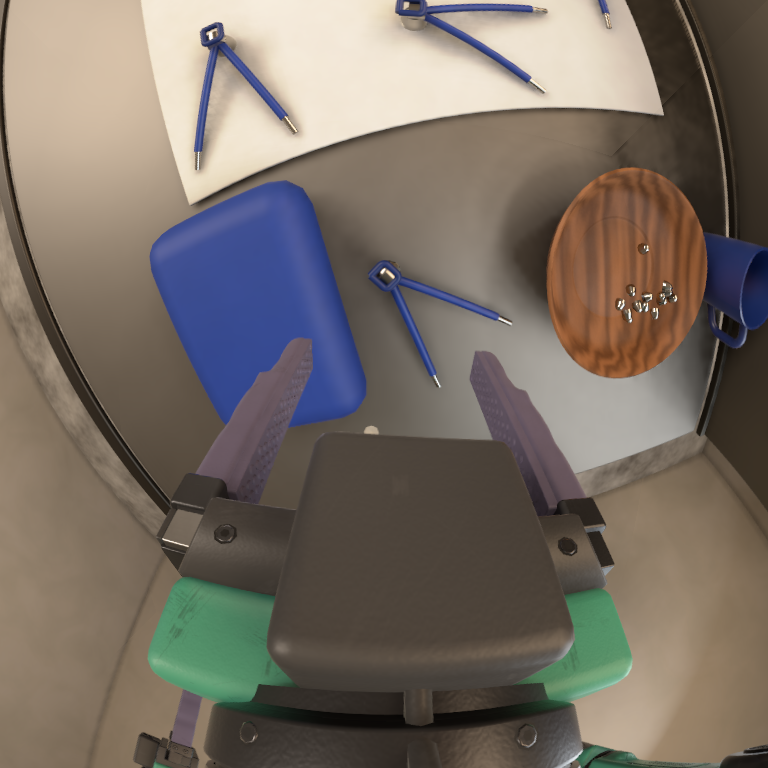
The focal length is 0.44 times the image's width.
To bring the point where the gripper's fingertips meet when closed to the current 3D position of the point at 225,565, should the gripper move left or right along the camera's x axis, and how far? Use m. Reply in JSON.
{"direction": "left", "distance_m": 0.032}

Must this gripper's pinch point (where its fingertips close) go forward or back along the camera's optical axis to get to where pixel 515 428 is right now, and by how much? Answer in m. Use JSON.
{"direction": "back", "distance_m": 0.059}

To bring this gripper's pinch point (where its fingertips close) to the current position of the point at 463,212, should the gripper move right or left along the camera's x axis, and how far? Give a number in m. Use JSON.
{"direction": "right", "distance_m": 0.063}

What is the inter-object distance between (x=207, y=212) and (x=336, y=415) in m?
0.205

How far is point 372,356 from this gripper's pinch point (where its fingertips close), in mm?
162

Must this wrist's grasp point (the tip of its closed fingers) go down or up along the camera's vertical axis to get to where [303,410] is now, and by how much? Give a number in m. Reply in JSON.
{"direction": "down", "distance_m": 0.036}

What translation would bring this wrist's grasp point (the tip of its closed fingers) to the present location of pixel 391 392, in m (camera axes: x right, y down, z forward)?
(0.003, 0.021, 0.181)

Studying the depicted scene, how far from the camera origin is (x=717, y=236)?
208mm

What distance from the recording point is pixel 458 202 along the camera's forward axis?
253mm

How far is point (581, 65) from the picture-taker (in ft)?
0.545

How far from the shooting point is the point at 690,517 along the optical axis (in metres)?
1.153

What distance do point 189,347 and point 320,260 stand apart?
0.140m

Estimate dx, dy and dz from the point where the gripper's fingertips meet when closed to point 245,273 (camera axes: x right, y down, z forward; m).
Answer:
(-0.108, -0.070, 0.061)

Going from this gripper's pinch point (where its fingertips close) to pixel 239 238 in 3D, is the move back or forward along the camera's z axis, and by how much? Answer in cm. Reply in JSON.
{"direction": "forward", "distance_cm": 4.7}

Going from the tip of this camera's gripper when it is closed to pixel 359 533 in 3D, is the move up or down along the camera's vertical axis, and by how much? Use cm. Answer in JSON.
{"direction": "down", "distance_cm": 2.9}

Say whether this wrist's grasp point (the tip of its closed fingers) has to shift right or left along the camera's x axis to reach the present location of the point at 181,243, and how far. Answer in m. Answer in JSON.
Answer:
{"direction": "left", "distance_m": 0.164}

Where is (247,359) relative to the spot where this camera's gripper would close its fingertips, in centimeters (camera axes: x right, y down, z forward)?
(-11.9, -0.8, 9.8)

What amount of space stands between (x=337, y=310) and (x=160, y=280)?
0.157 m

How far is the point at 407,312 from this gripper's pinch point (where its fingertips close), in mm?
131

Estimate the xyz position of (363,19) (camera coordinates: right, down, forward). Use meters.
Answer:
(-0.017, -0.303, 0.161)
